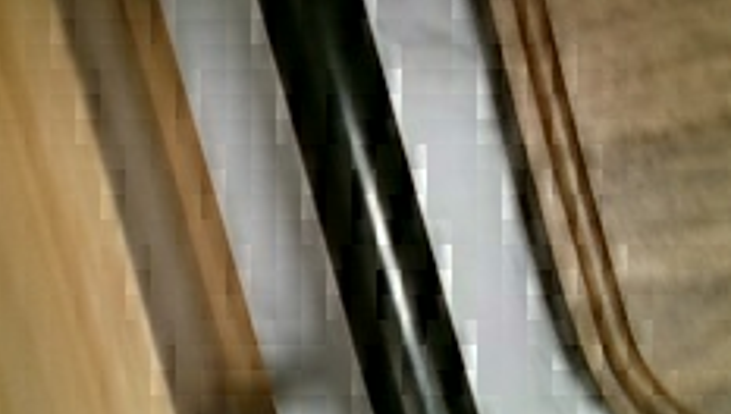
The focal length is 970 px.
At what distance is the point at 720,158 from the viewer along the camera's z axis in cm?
27.4

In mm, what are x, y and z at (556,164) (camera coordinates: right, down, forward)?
(53, -12, 272)

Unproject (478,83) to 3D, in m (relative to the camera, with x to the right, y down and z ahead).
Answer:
(0.033, -0.036, 0.282)

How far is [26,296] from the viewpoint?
0.498 ft

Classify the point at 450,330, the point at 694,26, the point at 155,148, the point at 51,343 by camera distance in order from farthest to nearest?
the point at 694,26, the point at 155,148, the point at 450,330, the point at 51,343

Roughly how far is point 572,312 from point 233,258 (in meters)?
0.10

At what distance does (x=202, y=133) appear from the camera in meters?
0.28

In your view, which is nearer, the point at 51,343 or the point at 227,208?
the point at 51,343

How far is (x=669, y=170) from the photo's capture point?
27.4 cm

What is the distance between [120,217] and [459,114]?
148mm

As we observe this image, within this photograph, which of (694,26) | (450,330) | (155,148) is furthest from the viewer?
(694,26)

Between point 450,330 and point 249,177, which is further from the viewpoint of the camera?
point 249,177

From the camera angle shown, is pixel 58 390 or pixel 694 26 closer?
pixel 58 390

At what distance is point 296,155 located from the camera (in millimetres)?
281

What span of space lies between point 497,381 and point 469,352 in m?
0.01

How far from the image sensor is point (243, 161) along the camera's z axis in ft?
0.92

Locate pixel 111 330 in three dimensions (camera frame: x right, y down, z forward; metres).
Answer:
(-0.040, 0.020, 0.153)

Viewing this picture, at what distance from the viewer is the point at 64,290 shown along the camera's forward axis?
15.2 cm

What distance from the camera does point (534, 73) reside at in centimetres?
27.0

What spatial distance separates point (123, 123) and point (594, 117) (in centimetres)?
13.9

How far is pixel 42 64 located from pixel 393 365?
9.4 cm

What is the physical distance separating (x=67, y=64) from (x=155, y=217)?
5.3cm

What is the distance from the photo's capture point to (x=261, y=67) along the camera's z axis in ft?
0.91
